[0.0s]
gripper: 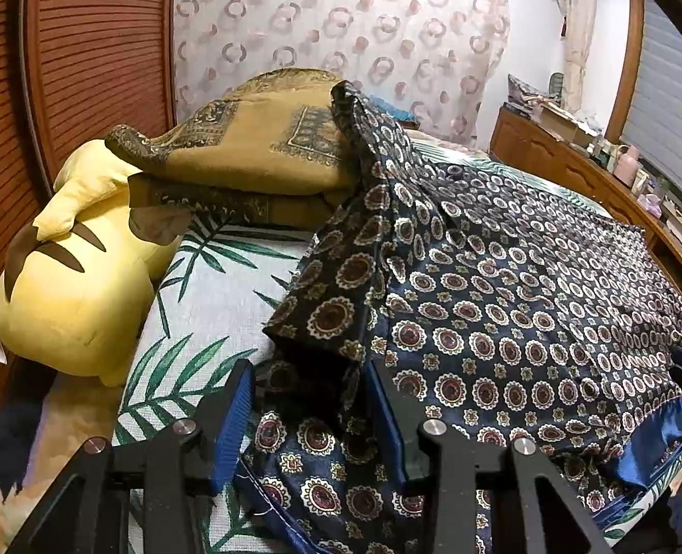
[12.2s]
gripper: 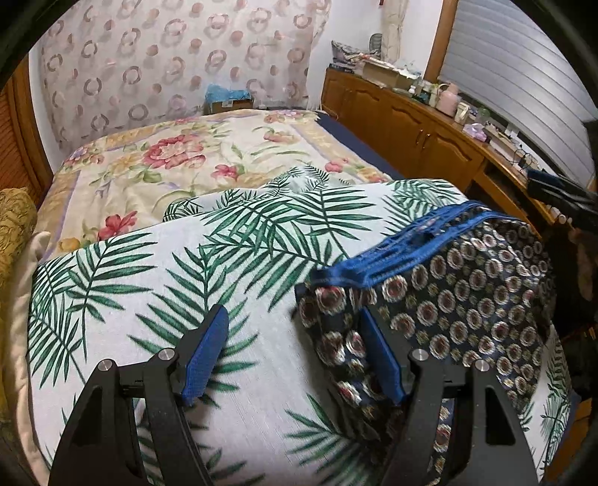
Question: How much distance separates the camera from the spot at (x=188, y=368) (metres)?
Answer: About 0.069 m.

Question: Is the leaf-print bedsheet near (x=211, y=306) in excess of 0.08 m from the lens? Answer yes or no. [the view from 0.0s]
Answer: Yes.

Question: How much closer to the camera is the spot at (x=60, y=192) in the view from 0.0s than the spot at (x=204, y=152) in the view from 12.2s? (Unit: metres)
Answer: 0.455 m.

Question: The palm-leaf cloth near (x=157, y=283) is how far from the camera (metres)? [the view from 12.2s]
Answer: About 0.135 m.

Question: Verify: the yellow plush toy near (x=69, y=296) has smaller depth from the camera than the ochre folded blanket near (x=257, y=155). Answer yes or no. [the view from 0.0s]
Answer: No.

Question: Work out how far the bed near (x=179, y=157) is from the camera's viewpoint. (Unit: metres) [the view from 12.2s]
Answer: About 0.702 m.

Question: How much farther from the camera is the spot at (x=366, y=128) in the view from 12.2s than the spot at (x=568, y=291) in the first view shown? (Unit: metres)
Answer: 1.266 m.

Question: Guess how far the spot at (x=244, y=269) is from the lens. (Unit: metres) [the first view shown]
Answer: About 0.169 m.

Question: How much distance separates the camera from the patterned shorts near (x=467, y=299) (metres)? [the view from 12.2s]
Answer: About 0.126 m.

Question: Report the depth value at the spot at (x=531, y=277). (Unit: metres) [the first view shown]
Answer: About 0.197 m.

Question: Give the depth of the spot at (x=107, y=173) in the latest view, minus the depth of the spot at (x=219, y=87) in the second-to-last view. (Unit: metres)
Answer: -1.054 m.

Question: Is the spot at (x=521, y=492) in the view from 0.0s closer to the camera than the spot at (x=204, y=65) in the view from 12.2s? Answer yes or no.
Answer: Yes.

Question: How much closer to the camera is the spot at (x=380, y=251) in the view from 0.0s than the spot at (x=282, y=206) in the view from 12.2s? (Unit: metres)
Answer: 0.062 m.

